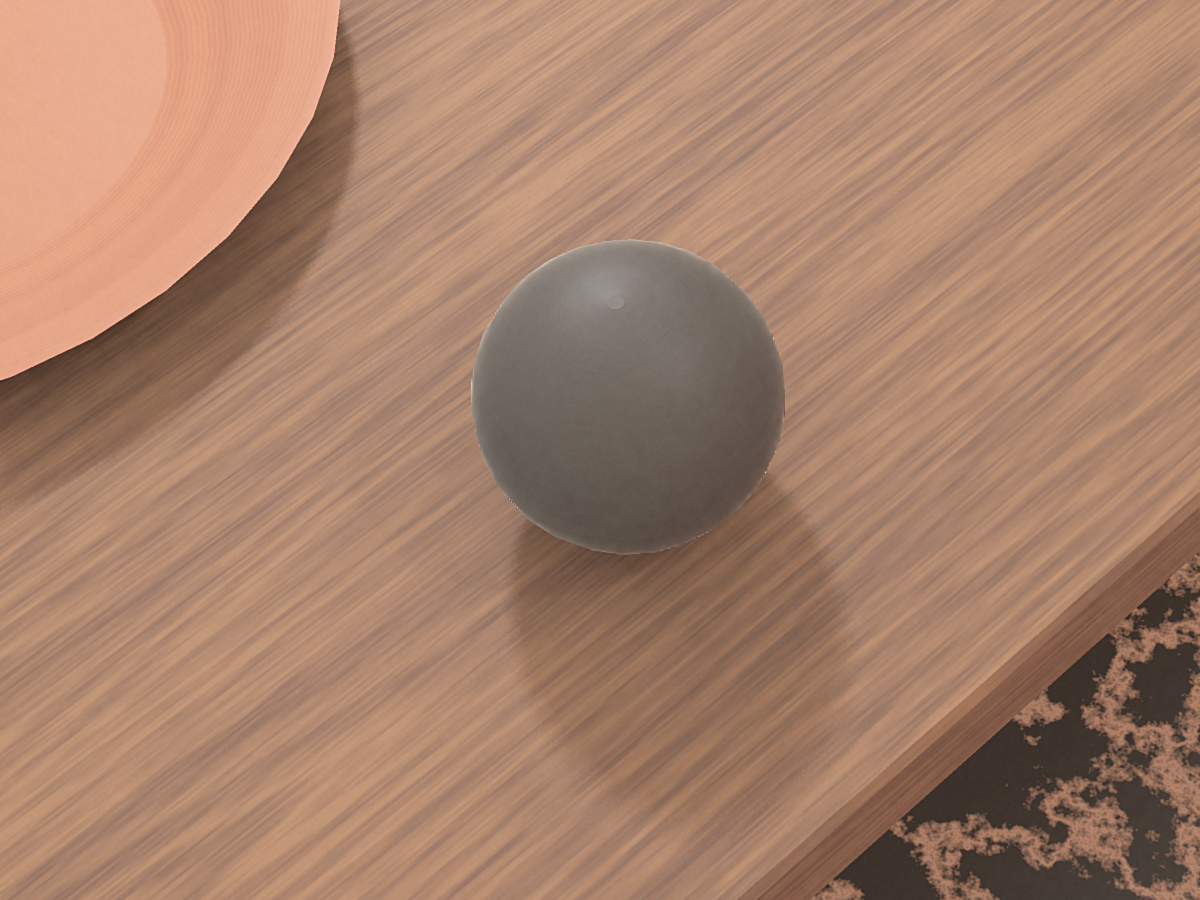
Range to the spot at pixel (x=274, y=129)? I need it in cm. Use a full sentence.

Seen from the camera, the spot at pixel (x=274, y=129) lies at a depth of 52.3cm.

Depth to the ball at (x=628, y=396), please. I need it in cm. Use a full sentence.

The ball at (x=628, y=396) lies at roughly 42.0cm from the camera.

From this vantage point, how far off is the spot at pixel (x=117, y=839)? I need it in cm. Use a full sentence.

The spot at pixel (x=117, y=839) has a depth from the camera of 44.4cm.

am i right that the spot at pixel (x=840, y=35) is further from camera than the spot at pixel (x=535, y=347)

Yes

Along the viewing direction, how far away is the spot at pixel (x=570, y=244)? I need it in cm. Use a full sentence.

The camera is separated from the spot at pixel (x=570, y=244) by 52.1cm.

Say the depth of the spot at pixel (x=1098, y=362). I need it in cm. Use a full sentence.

The spot at pixel (x=1098, y=362) appears at a camera distance of 48.9cm.

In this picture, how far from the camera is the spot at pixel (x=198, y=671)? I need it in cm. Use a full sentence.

In this image, the depth of the spot at pixel (x=198, y=671) is roughly 46.4cm.

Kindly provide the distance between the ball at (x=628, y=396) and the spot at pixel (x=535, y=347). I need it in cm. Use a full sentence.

The actual distance between the ball at (x=628, y=396) and the spot at pixel (x=535, y=347) is close to 2.2cm.

